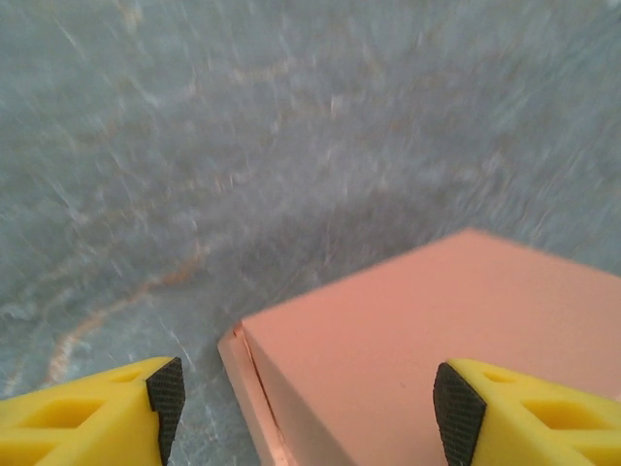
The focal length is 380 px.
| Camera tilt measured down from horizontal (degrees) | 61 |
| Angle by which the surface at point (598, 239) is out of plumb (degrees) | 90 |
